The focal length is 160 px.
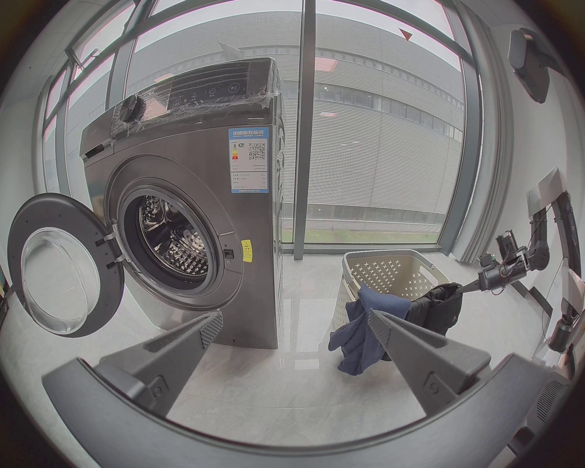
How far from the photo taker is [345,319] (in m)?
0.50

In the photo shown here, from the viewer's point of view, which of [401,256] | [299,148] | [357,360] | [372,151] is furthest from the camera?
[372,151]

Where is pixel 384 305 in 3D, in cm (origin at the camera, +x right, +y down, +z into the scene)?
(22.8, 17.5, 33.2)

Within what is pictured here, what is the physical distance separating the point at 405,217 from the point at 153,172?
155.4 cm

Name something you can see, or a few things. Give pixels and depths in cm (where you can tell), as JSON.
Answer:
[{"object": "drum", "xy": [174, 240]}, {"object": "basket", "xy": [391, 271], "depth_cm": 62.7}]

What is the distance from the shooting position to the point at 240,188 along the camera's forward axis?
26.5 cm

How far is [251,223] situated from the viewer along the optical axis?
29.5cm

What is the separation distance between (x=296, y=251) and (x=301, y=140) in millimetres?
702

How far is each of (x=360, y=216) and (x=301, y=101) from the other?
87.3 centimetres

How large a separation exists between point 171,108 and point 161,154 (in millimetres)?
89

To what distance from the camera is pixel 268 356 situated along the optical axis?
1.695 feet

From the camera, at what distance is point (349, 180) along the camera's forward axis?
40.43 inches

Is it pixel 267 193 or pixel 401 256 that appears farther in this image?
pixel 401 256

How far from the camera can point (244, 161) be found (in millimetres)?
244

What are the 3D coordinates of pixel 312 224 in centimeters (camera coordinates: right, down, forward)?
(15.4, -6.6, 116.9)

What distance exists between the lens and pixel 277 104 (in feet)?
0.72

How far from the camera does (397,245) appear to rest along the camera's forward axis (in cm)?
125.4

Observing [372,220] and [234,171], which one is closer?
[234,171]
